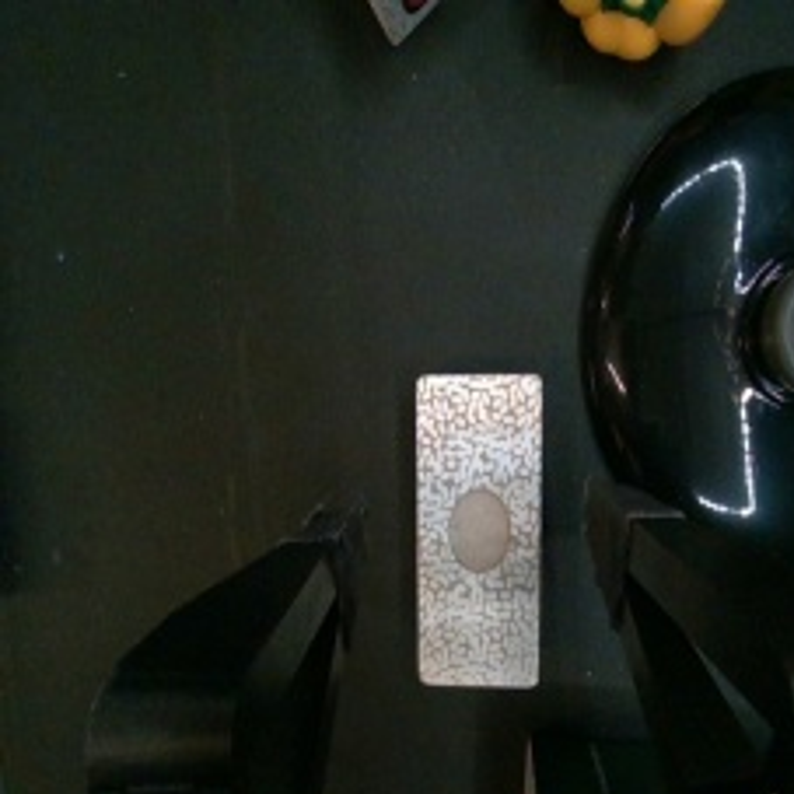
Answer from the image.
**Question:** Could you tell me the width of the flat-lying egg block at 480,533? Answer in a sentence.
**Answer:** From the image, the width of the flat-lying egg block at 480,533 is estimated at 3.5 cm.

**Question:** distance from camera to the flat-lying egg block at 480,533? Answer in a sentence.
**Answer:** In camera coordinates, the flat-lying egg block at 480,533 has a depth of 16.8 cm.

